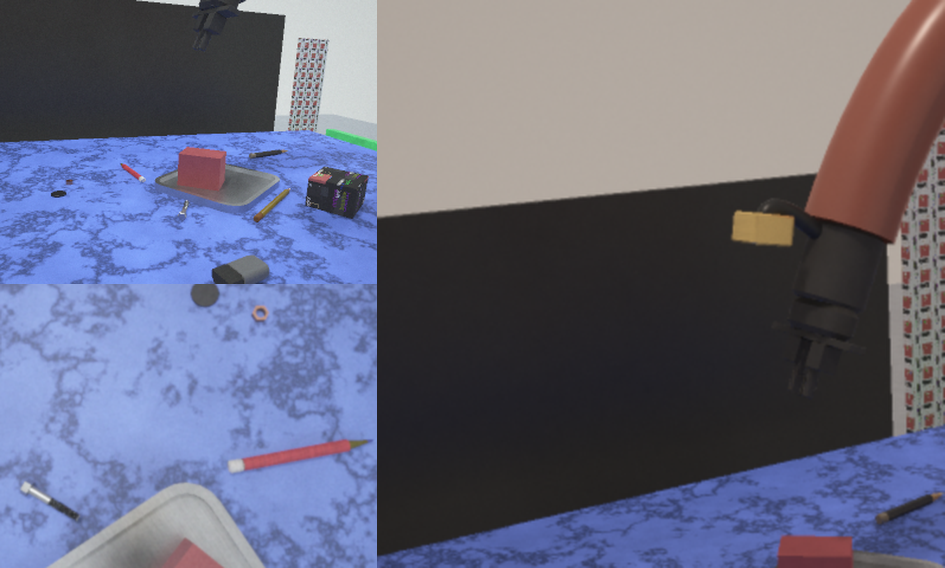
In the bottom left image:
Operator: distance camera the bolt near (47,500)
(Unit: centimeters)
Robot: 29.4
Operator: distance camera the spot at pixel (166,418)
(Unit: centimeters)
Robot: 31.7
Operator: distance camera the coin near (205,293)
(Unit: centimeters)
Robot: 33.1
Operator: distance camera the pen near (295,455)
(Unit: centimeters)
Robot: 31.4
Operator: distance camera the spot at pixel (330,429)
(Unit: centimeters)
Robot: 32.7
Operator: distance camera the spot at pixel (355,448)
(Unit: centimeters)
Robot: 32.7
